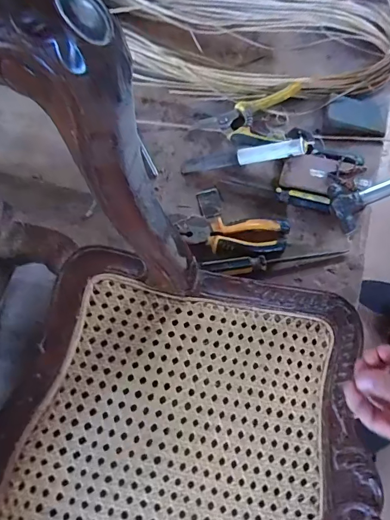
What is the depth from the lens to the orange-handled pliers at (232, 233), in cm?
53.6
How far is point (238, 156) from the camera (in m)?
0.558
